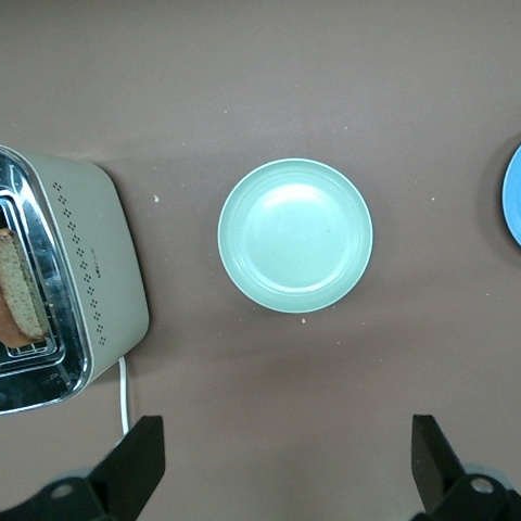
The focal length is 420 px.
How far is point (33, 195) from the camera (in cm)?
37.3
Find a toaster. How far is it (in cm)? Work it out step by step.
Location: (60, 205)
Opposite edges: (56, 157), (56, 402)
Apparent size = 402 - 157 = 245 px
Physical size ≈ 24.3 cm
Distance from the camera = focal length × physical size / apparent size = 420 × 24.3 / 245 = 41.7 cm
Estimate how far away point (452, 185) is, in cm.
55.8
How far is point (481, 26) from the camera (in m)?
0.53
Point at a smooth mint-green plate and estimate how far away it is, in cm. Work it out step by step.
Location: (294, 223)
Opposite edges: (218, 235), (371, 235)
Apparent size = 371 - 218 = 153 px
Physical size ≈ 19.7 cm
Distance from the camera = focal length × physical size / apparent size = 420 × 19.7 / 153 = 54.1 cm
